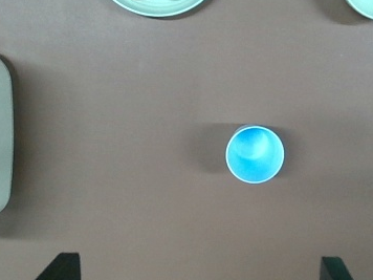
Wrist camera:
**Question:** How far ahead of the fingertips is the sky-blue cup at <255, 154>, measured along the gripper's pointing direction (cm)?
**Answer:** Something like 44.6 cm.

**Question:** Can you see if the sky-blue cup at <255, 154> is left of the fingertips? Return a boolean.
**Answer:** False

